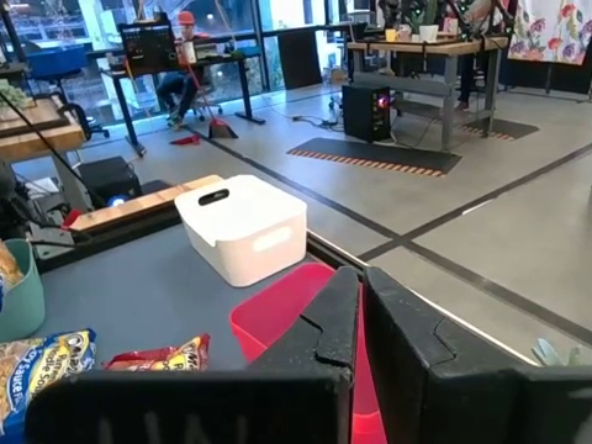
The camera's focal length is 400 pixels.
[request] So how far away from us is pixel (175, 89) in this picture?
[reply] Pixel (175, 89) has a depth from the camera of 4.15 m.
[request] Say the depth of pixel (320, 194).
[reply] Looking through the camera, pixel (320, 194) is about 2.72 m away.
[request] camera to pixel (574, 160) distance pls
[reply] The depth of pixel (574, 160) is 2.82 m.
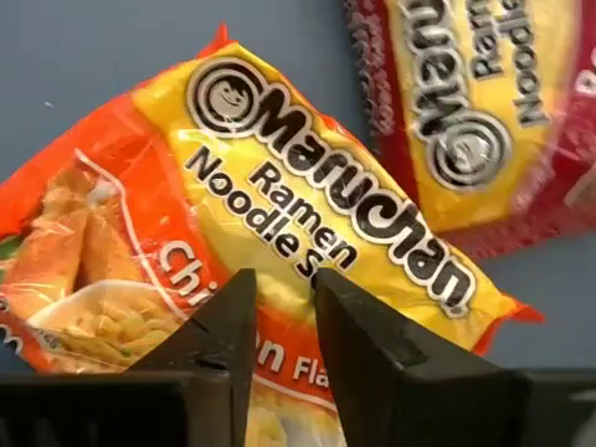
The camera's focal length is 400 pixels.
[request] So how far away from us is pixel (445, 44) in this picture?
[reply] Pixel (445, 44) has a depth from the camera of 0.13 m.
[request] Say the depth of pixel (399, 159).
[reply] Looking through the camera, pixel (399, 159) is about 0.13 m away.
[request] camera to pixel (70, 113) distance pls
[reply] The depth of pixel (70, 113) is 0.14 m.
